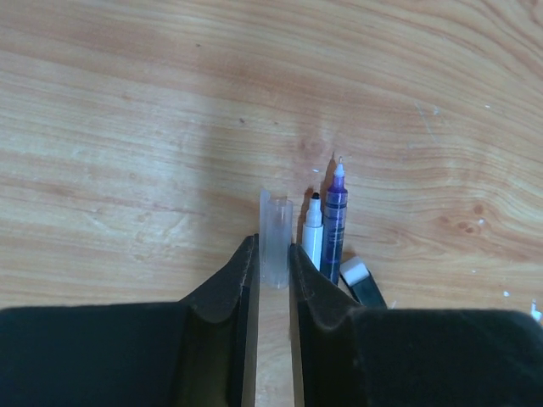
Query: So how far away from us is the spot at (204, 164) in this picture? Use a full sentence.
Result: The distance between the lens and the spot at (204, 164) is 13.8 centimetres.
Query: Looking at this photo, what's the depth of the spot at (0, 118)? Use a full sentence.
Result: Measured from the camera, the spot at (0, 118) is 12.2 centimetres away.
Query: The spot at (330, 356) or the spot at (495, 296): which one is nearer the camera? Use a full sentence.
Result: In this photo, of the spot at (330, 356) and the spot at (495, 296), the one closer to the camera is the spot at (330, 356).
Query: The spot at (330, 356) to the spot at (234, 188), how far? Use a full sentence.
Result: From the spot at (330, 356) to the spot at (234, 188) it is 10.2 centimetres.
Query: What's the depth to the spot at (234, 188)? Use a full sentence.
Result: The z-distance from the camera to the spot at (234, 188) is 14.3 centimetres.
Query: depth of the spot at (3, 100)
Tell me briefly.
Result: The spot at (3, 100) sits 12.1 centimetres from the camera.
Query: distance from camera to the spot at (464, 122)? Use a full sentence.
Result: Judging by eye, the spot at (464, 122) is 15.0 centimetres from the camera.
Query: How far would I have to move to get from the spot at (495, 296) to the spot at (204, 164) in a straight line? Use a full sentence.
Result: The distance separating the spot at (495, 296) and the spot at (204, 164) is roughly 17.3 centimetres.
